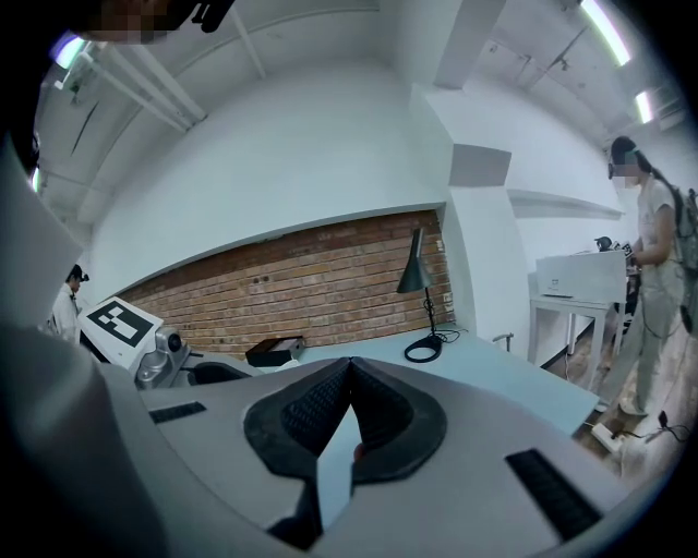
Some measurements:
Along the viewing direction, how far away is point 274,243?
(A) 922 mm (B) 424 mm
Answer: (A)
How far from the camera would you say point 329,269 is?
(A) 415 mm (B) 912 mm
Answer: (B)
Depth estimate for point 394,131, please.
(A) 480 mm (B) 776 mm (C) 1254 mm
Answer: (B)
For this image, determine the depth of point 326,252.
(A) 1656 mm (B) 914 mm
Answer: (B)
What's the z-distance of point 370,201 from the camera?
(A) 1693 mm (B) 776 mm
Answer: (B)
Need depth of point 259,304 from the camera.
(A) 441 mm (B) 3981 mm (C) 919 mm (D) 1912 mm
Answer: (C)
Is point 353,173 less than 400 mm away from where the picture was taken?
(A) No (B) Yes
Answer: (A)
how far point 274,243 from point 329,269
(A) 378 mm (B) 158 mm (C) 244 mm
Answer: (A)
